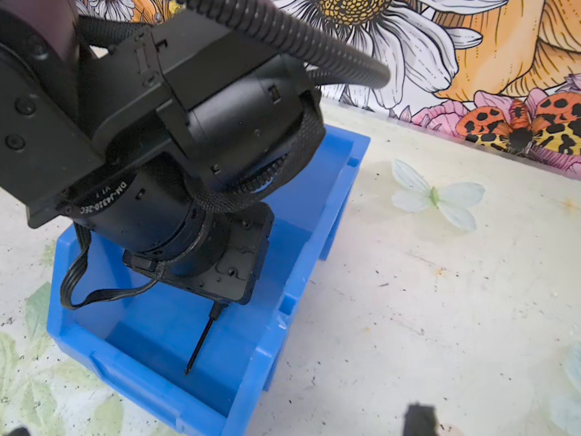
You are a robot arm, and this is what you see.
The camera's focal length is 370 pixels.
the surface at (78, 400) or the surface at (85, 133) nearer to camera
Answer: the surface at (85, 133)
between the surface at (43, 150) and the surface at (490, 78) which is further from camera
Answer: the surface at (490, 78)
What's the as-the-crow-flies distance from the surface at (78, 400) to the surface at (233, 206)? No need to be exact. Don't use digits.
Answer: two hundred eight millimetres
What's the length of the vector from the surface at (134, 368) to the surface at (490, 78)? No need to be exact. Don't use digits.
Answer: five hundred twenty-two millimetres
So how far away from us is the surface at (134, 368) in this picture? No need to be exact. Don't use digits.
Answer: two hundred twenty-three millimetres
